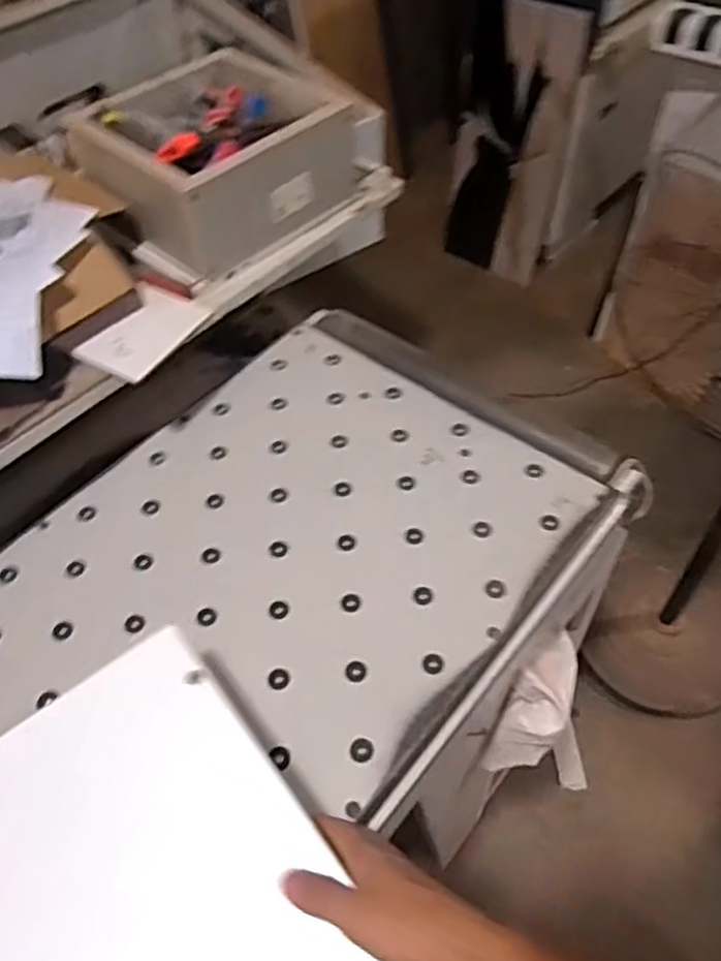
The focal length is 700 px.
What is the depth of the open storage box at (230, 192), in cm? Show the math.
Edge pixels: (69, 154), (385, 154)
Real span ≈ 37.8 cm
Span in pixels = 385 − 69 = 316 px
Distance = focal length × real span ÷ span in pixels = 700 × 37.8 ÷ 316 = 83.7 cm
